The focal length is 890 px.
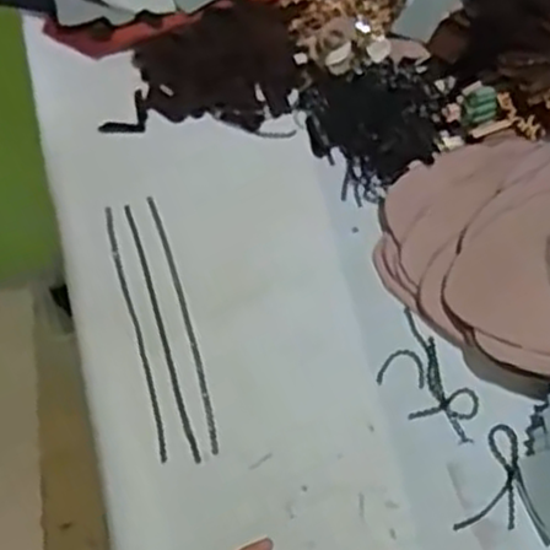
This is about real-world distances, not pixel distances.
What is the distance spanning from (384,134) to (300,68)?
10.8cm

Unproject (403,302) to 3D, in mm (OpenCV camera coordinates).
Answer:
(106, 23, 722)

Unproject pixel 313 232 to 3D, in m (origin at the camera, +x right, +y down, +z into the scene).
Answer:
(0.034, -0.036, 0.765)

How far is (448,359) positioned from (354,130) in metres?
0.233

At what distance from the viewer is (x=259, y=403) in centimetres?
69.2

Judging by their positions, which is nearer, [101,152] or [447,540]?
[447,540]

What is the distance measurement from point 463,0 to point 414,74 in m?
0.089

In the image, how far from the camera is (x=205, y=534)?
2.077ft

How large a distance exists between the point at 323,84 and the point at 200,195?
6.12 inches

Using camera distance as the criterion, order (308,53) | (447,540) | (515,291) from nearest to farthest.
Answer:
(447,540), (515,291), (308,53)

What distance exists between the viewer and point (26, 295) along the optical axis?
1631 mm

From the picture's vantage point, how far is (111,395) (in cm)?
69.1

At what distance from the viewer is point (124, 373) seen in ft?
2.300

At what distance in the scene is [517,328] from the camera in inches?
26.69

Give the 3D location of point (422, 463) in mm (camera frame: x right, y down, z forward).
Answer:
(112, 143, 656)

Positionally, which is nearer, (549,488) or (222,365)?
(549,488)

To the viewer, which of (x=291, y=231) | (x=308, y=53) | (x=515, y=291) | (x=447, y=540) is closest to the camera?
(x=447, y=540)

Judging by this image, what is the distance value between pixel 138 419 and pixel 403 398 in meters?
0.205

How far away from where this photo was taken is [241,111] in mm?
827

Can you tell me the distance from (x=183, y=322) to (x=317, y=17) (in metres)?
0.331

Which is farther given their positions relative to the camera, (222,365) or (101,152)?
(101,152)

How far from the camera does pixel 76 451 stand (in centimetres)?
147.9

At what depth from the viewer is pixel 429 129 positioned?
2.615 feet
